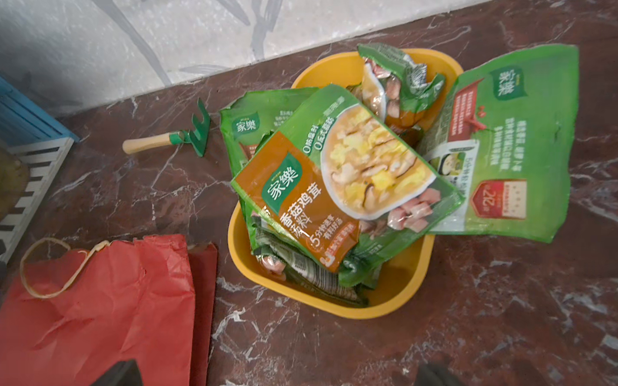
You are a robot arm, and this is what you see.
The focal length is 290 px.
Prompt: Say which is nearer to the lens: point [367, 40] or point [519, 324].
Response: point [519, 324]

Prompt: Please tell me the depth of point [350, 345] as seen from the camera. [millimeters] Just the number.
Response: 250

Prompt: From this vantage point, how far off is point [144, 46]? [millimeters] Just the number.
Response: 508

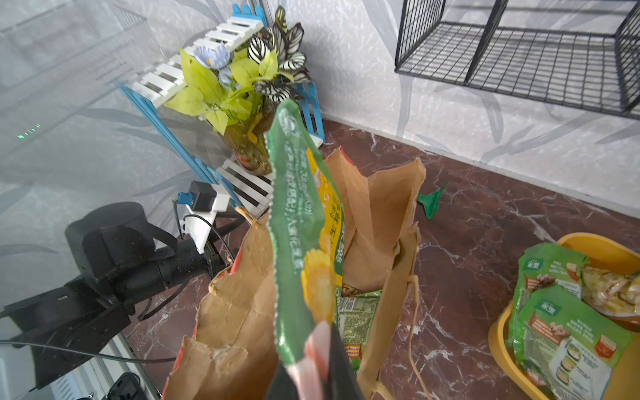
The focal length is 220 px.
Prompt: Say which is nearer to the lens: point [424, 159] or point [91, 217].
Response: point [91, 217]

Prompt: Please tell me the depth of point [578, 116] as seen from the camera. [millimeters] Just the number.
Response: 380

Prompt: From this vantage point, how far off is point [138, 123]? [millimeters] Just the number.
Response: 479

